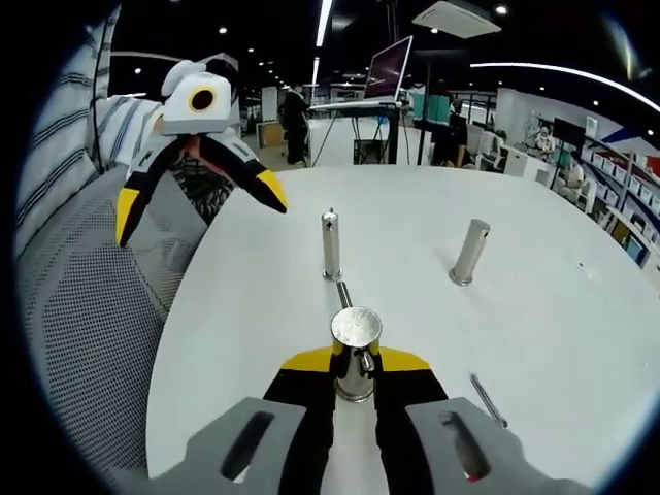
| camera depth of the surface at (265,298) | 184 millimeters |
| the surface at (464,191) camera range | 416 millimeters |
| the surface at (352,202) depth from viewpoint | 345 millimeters |
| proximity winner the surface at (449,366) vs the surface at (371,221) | the surface at (449,366) |
